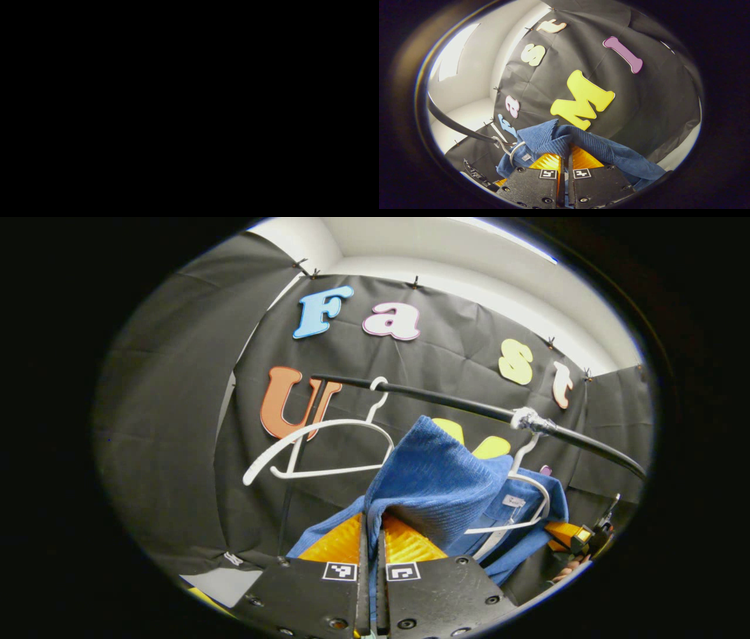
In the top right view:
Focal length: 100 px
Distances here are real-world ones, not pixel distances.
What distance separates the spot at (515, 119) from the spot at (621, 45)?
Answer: It's about 1.045 m.
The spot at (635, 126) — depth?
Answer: About 0.436 m from the camera.
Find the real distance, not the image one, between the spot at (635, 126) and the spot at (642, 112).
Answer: approx 0.110 m
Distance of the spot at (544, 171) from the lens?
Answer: That's 0.064 m.
